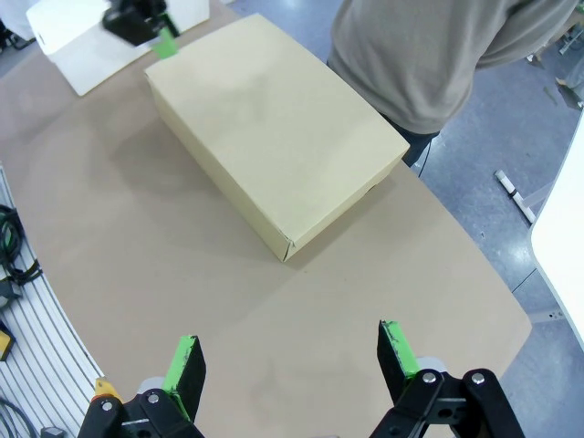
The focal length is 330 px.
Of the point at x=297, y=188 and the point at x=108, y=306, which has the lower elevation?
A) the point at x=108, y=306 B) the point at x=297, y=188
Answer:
A)
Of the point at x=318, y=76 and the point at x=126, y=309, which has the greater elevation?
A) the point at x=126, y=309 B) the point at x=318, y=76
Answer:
B)
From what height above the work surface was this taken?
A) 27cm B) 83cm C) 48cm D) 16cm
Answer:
C)
